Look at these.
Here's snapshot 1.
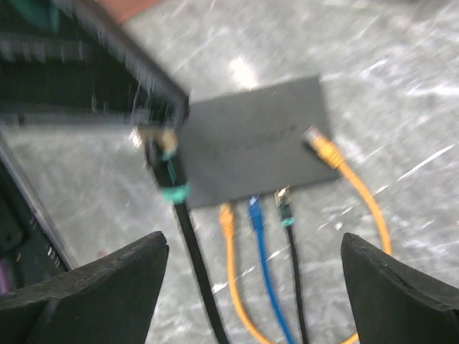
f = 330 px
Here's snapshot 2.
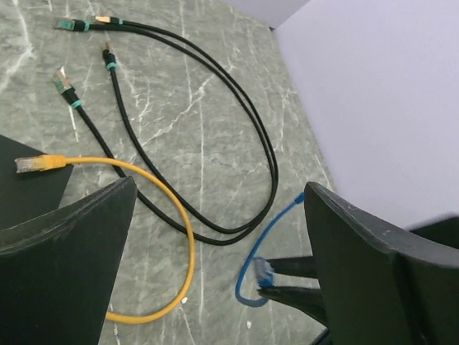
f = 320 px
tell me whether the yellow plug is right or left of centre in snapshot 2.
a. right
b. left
b. left
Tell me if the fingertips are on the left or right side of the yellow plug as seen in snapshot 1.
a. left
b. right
a. left
